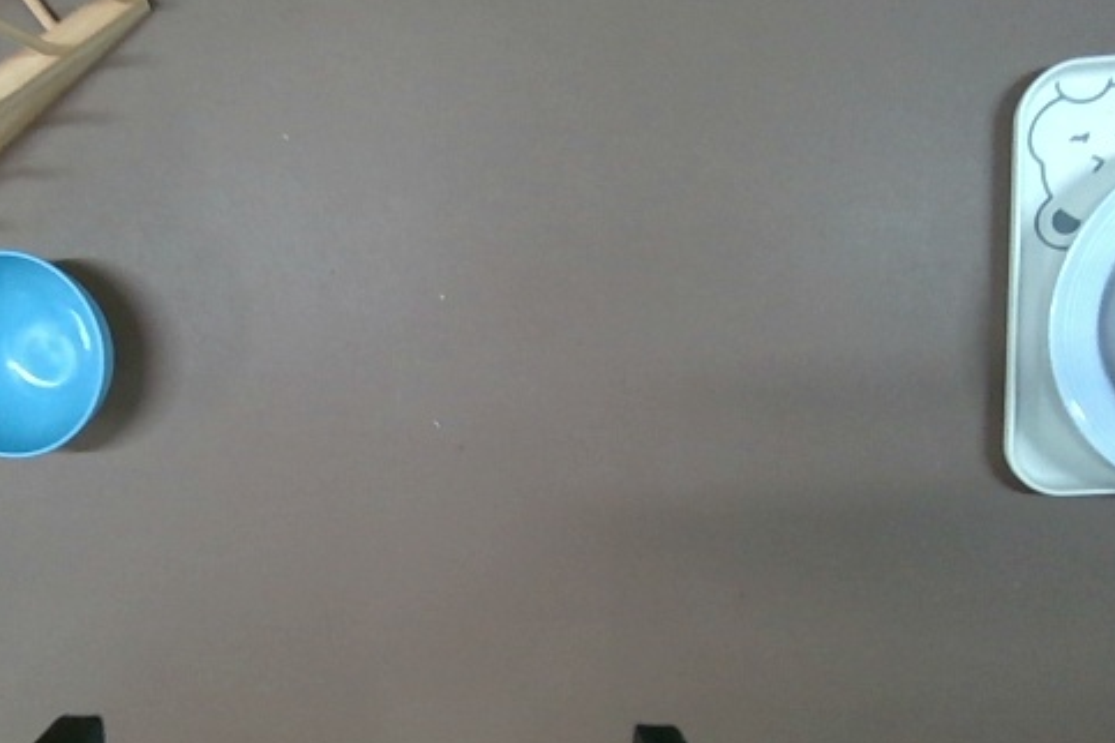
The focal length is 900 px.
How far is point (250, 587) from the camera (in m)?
0.64
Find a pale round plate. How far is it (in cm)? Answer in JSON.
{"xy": [1104, 368], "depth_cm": 55.9}
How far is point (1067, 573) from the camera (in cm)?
58.1
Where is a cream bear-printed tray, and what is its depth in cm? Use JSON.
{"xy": [1090, 114], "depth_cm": 54.1}
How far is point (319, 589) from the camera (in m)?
0.64
